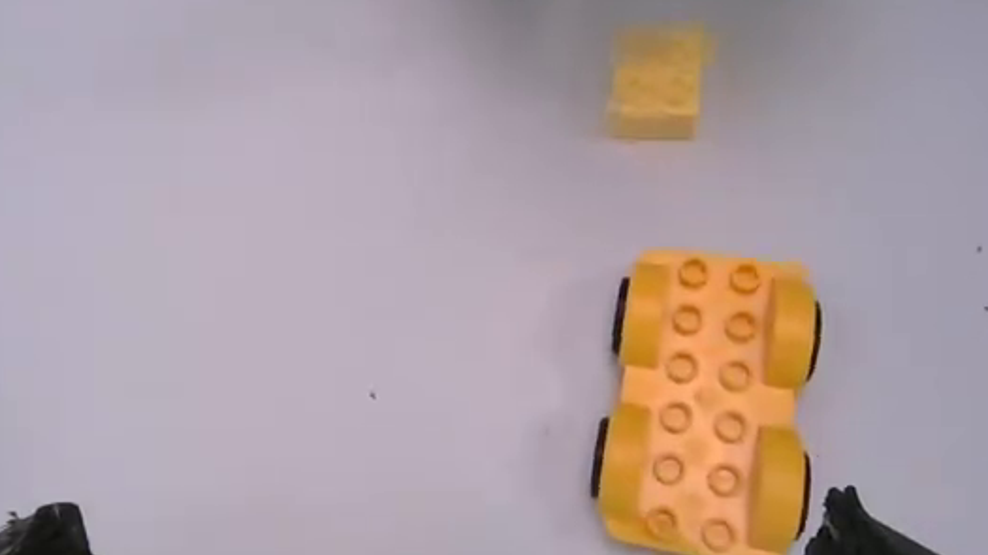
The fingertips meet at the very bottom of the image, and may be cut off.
Query: What depth would a depth sensor at the camera report for the yellow studded block near (661, 61), in inches? Digits only.
Result: 10.7
Query: Quick one: lateral offset from the jaws to the yellow studded block near (661, 61), in inches? Digits only. Count right as positive.
Result: 3.2
Query: you need to point at the yellow studded block near (661, 61) - up or down in your camera picture?
Result: up
